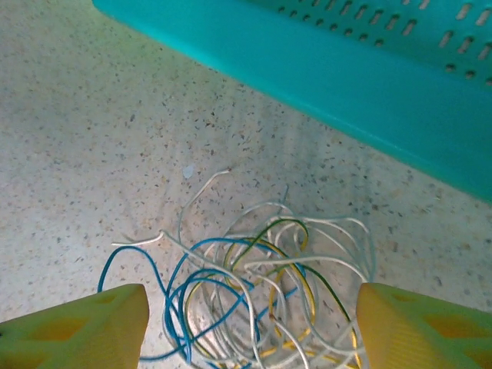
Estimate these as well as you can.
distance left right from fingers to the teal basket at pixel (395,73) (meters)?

It's 0.025 meters right.

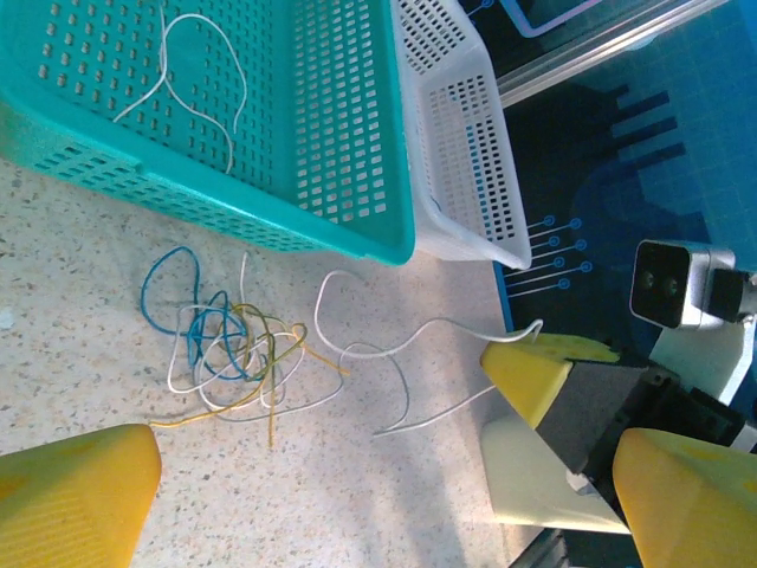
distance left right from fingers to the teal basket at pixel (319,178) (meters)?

It's 0.055 meters left.

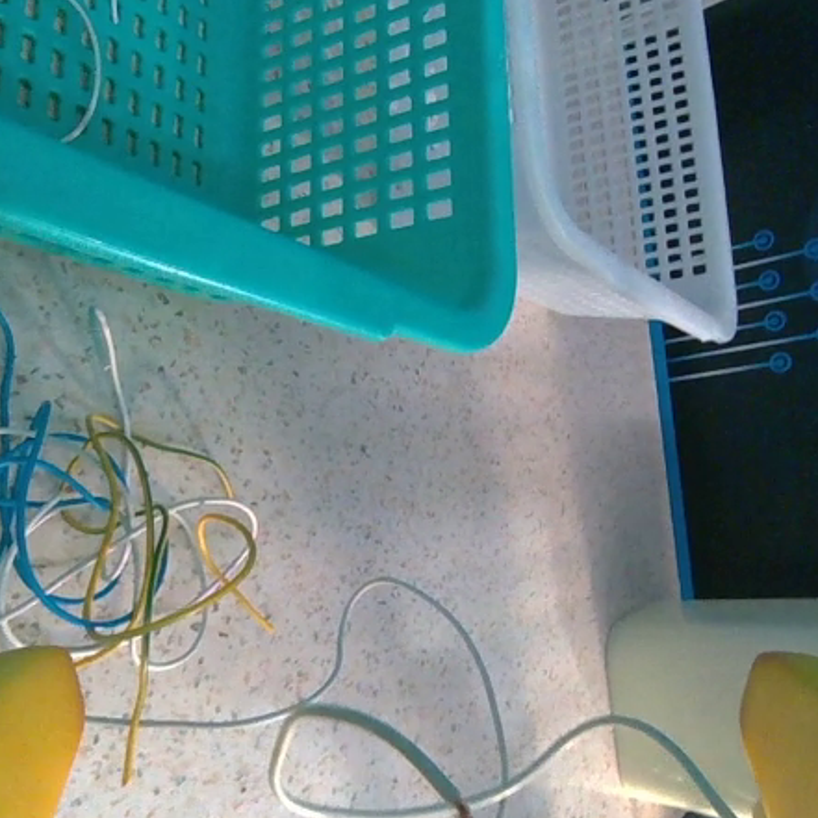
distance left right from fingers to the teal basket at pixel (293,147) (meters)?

It's 0.044 meters left.

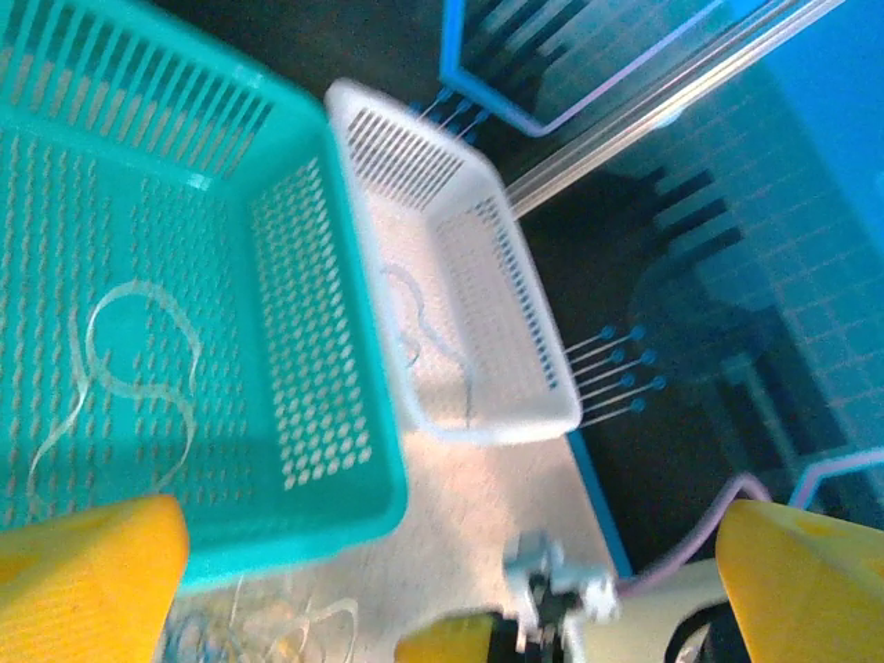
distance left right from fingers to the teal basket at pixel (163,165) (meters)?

It's 0.231 meters left.

